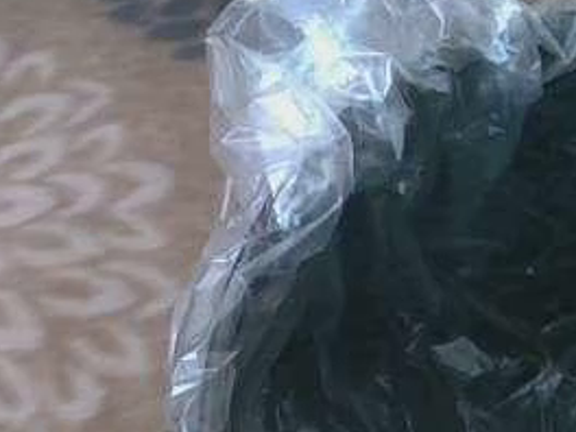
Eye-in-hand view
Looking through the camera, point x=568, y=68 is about 207 mm away.
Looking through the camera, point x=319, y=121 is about 181 mm away.
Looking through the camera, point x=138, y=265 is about 580 mm away.
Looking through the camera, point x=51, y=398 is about 507 mm away.
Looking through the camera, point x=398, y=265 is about 221 mm away.
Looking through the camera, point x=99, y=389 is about 518 mm away.
